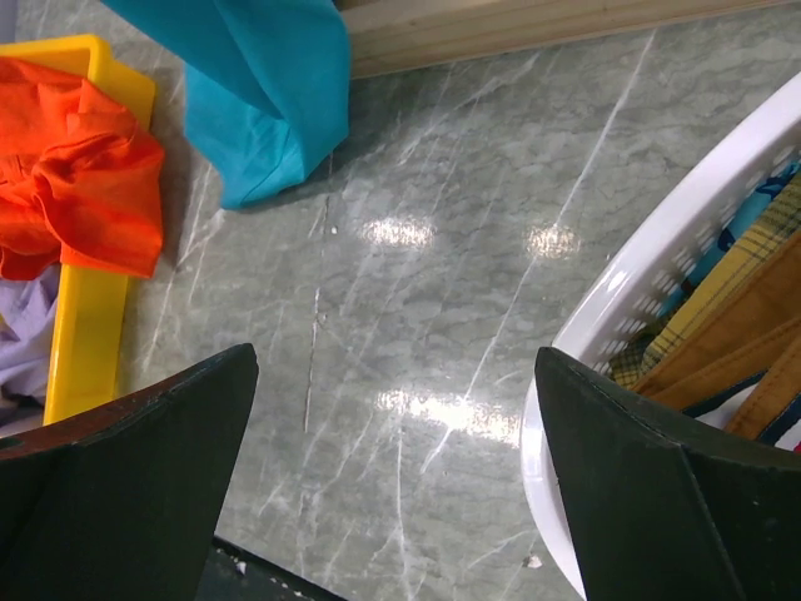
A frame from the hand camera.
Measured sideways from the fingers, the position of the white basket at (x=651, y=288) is 10.0 centimeters to the right.
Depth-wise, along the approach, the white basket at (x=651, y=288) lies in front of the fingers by 4.6 centimeters.
